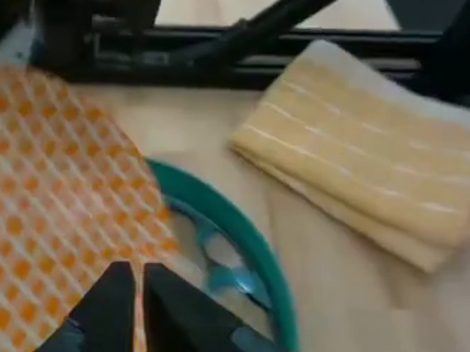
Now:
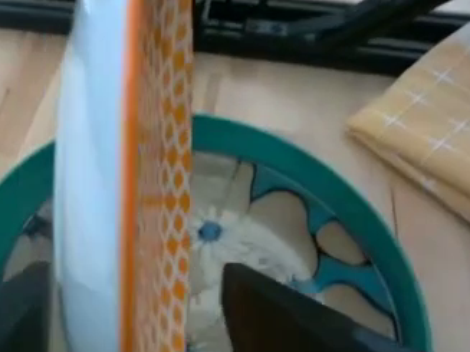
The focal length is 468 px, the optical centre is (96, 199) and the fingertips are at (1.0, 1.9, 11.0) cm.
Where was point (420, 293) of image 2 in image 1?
[288, 287]
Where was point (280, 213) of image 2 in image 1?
[174, 231]
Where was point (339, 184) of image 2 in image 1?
[219, 200]
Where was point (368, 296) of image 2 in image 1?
[250, 296]
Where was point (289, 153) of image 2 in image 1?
[175, 177]
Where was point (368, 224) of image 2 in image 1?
[245, 232]
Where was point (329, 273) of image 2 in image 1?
[219, 280]
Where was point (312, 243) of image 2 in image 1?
[203, 255]
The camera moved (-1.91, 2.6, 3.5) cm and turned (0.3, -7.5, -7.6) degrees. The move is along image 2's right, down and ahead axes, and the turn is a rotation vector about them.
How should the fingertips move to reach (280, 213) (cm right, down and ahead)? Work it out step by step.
Same point in image 1: (174, 231)
Lens distortion: small
With the camera's turn undone = (174, 231) rotated by (-0.3, 7.5, 7.6) degrees = (233, 249)
Shift in x = 233 - 280 = -47 px
Pixels from centre = 233 - 96 = 137 px
Depth = (focal length * move right - pixels from centre * move ahead) / shift = (468 * (-1.91) - 137 * 3.5) / (-47) = (-893.88 - 479.5) / (-47) = -1373.38 / (-47) = 29.2 cm
Right of the camera ≈ 11.6 cm
Down from the camera ≈ 0.9 cm
From the fingertips = (right, down, depth) - fingertips = (11.6, 0.9, 29.2) - (1.0, 1.9, 11.0) = (10.6, -1.0, 18.2) cm
Between the fingers? no
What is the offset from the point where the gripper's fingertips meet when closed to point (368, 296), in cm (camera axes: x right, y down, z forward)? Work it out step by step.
Same point in image 1: (250, 296)
Lens distortion: small
With the camera's turn undone = (250, 296) rotated by (-0.3, 7.5, 7.6) degrees = (306, 328)
Shift in x = 306 - 368 = -62 px
Pixels from centre = 306 - 96 = 210 px
Depth = (focal length * move right - pixels from centre * move ahead) / shift = (468 * (-1.91) - 210 * 3.5) / (-62) = (-893.88 - 735) / (-62) = -1628.88 / (-62) = 26.3 cm
Right of the camera ≈ 15.5 cm
Down from the camera ≈ 5.5 cm
From the fingertips = (right, down, depth) - fingertips = (15.5, 5.5, 26.3) - (1.0, 1.9, 11.0) = (14.5, 3.6, 15.3) cm
Between the fingers? no
